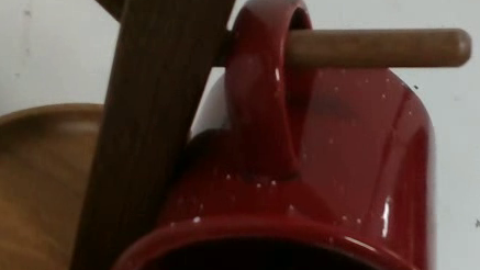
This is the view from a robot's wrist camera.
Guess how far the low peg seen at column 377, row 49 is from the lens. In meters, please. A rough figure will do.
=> 0.16 meters
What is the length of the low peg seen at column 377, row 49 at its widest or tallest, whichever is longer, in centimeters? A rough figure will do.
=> 4 centimeters
